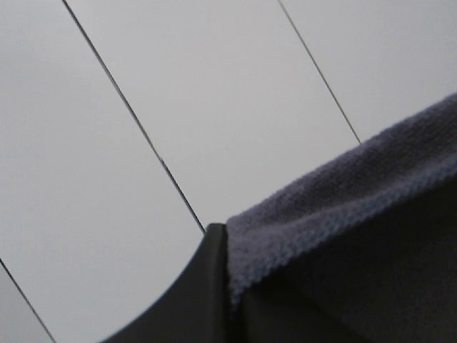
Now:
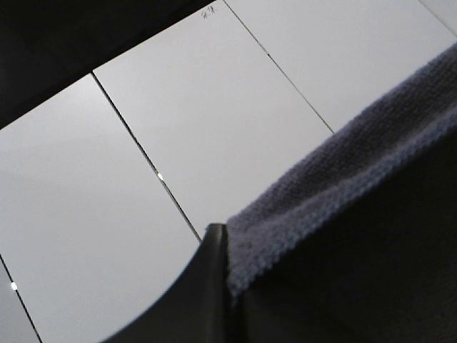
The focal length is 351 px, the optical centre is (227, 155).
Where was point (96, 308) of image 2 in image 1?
[18, 167]
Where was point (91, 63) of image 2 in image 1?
out of view
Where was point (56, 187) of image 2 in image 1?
out of view
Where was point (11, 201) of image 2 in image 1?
out of view
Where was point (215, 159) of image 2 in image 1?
[153, 21]
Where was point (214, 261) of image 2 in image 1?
on the gripper
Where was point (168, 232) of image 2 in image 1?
[96, 98]
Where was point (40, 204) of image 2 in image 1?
out of view
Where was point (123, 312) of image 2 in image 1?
[47, 173]
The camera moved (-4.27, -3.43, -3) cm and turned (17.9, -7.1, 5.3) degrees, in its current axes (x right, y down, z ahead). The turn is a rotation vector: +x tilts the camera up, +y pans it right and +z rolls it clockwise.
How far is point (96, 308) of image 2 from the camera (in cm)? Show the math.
Match in image 1: (18, 167)
Lens distortion: small
With the camera's turn undone = (18, 167) rotated by (-17.9, 7.1, -5.3) degrees = (69, 295)
Disparity in x = 69 - 96 = -27 px
Pixels from centre = 69 - 227 = -158 px
Depth = (focal length * move right - pixels from centre * move ahead) / disparity = (351 * (-4.27) - (-158) * (-3)) / (-27) = (-1498.77 - 474) / (-27) = -1972.77 / (-27) = 73.1 cm
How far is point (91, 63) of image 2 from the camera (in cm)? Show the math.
Match in image 1: out of view, so can't triangulate
Depth: about 234.8 cm
